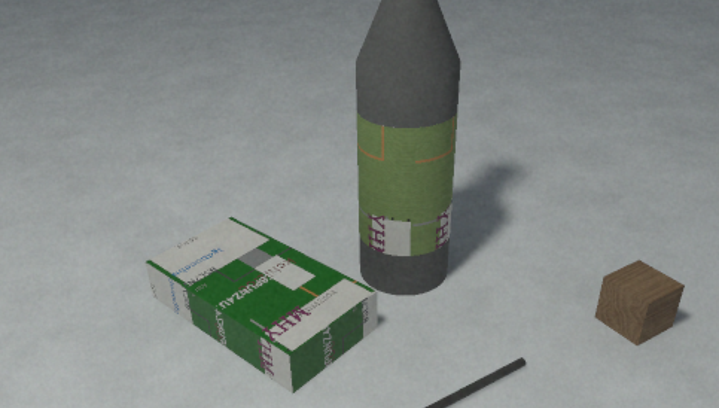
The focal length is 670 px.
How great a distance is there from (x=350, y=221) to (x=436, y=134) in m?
0.194

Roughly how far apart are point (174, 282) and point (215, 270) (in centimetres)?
3.2

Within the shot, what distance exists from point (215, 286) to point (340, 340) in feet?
0.347

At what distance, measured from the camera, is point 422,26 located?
0.462 m

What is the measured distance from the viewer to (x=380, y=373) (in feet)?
1.580

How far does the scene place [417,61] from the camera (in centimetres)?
46.4

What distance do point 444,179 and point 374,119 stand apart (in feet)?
0.241

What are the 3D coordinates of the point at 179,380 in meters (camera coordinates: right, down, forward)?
(-0.130, 0.127, 0.477)

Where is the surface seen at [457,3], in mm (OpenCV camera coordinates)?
(194, -396, 1364)

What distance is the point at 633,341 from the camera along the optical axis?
0.505 metres

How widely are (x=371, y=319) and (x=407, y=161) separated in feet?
0.402

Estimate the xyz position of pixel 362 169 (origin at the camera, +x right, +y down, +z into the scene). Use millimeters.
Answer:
(2, -27, 523)

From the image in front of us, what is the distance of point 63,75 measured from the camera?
105.9 centimetres

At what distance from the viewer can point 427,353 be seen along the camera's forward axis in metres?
0.499

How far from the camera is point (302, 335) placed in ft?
1.514

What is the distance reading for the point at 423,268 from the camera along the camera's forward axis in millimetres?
548

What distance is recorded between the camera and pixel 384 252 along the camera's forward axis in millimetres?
542
